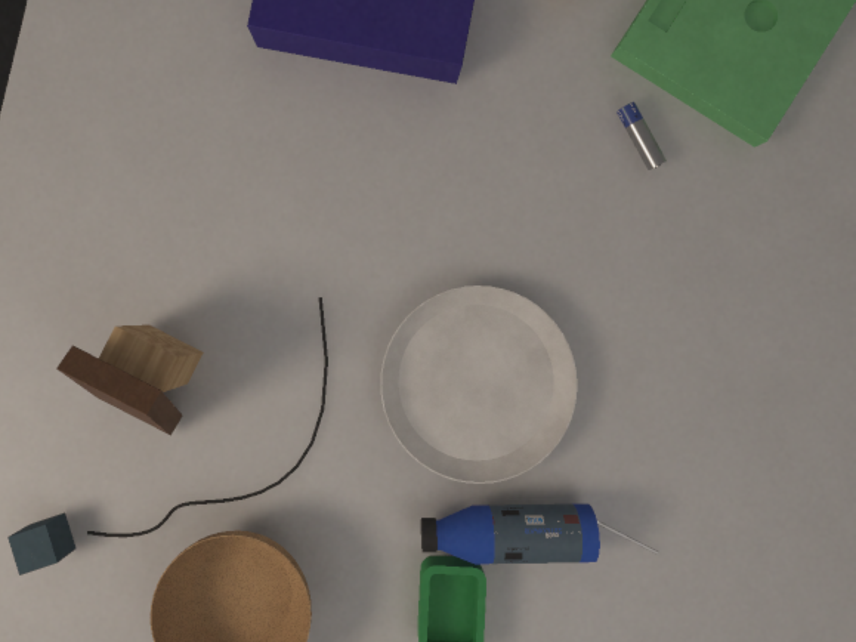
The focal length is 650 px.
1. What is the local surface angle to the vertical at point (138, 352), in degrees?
90
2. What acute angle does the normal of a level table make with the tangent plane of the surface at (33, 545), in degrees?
90
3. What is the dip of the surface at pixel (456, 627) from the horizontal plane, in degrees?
0
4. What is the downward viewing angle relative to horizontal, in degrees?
86
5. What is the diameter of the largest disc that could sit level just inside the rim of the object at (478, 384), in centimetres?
17.9
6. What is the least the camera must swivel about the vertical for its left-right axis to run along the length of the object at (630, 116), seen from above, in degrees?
62
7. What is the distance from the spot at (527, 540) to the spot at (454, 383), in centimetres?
15.1
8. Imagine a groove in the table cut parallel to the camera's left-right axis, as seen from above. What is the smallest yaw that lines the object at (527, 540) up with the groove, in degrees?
1
